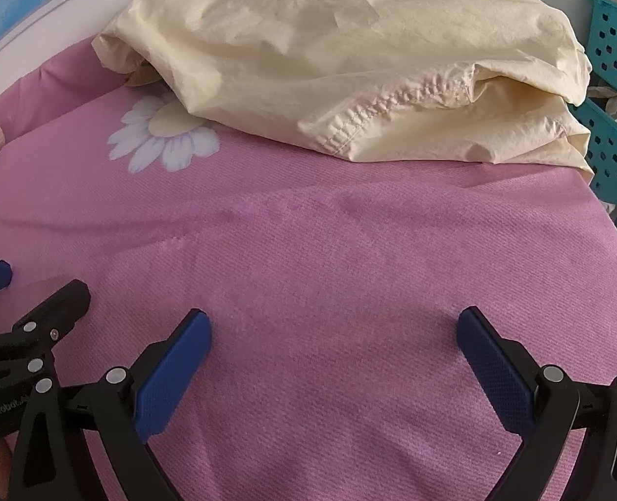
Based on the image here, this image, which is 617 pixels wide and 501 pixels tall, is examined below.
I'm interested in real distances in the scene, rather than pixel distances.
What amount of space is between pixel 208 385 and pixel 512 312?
0.420 feet

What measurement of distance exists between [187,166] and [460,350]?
0.177 meters

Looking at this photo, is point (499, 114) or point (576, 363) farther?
point (499, 114)

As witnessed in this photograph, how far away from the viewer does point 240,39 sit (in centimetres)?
17.4

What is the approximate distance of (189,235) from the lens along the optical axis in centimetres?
14.2

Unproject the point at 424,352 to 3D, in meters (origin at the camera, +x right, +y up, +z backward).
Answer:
(0.043, -0.040, -0.105)

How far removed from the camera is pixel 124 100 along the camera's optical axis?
0.771ft

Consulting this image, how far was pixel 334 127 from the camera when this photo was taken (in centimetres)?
15.3

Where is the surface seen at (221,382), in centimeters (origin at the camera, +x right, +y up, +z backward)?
(-3.4, -5.1, -10.5)

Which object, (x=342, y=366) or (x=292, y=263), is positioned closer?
(x=342, y=366)

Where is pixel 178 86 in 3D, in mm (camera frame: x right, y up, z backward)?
(-97, 116, -182)

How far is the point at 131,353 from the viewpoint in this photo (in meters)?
0.112

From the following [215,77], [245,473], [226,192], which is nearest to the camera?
[245,473]

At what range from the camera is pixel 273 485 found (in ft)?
0.272

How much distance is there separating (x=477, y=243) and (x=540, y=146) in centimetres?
9.1

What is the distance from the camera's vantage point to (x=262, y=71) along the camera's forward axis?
0.595 ft

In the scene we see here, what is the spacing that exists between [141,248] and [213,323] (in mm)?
61

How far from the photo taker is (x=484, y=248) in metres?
0.125

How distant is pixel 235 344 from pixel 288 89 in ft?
0.464

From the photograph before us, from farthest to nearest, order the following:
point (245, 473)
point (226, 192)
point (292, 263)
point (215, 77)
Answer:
point (215, 77), point (226, 192), point (292, 263), point (245, 473)

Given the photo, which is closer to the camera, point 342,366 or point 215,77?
point 342,366

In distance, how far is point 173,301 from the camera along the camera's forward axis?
0.410 feet

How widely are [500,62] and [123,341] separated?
0.791 feet
